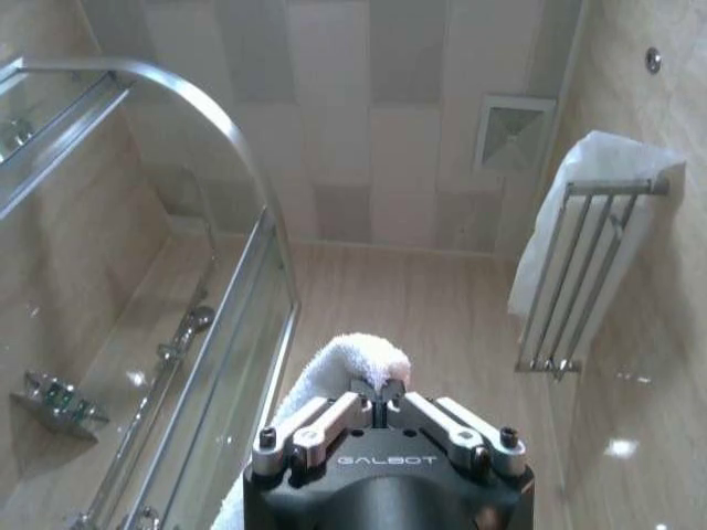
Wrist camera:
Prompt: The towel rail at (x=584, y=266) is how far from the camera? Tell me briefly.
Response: About 0.90 metres.

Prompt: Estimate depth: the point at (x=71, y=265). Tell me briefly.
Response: Depth: 1.47 metres.

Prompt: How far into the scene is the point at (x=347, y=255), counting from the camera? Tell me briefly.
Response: Its depth is about 1.88 metres.

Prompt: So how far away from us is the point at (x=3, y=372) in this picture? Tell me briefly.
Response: Around 1.25 metres.

